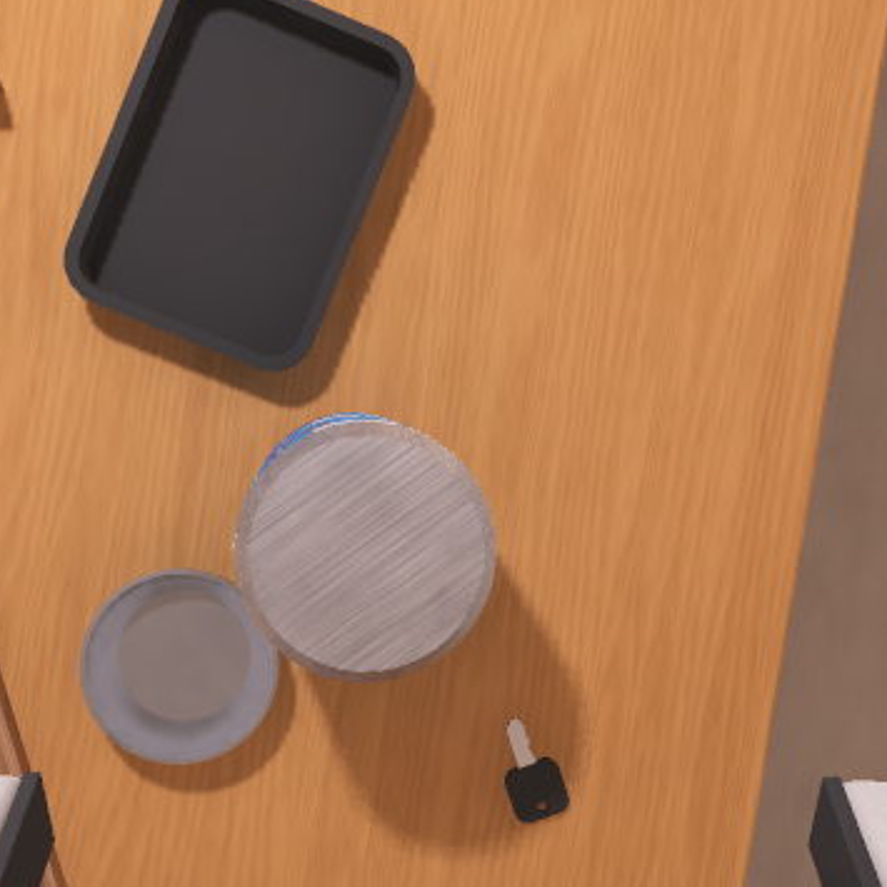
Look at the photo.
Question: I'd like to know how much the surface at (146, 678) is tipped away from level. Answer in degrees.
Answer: about 0 degrees

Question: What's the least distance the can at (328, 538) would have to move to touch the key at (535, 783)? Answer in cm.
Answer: about 6.0 cm

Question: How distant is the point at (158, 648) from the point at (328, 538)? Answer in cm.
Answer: about 13.3 cm

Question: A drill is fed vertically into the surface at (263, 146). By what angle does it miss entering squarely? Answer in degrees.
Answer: about 0 degrees

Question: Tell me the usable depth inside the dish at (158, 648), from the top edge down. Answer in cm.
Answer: about 1.8 cm

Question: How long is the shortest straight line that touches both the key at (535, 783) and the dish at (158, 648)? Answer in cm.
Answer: about 8.9 cm

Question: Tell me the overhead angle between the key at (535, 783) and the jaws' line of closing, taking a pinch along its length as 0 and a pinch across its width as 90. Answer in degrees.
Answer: about 72 degrees

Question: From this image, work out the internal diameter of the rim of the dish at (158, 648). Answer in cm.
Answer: about 6.5 cm

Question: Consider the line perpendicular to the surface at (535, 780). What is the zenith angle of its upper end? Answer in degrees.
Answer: about 0 degrees

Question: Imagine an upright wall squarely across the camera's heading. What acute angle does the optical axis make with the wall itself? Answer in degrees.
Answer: about 7 degrees

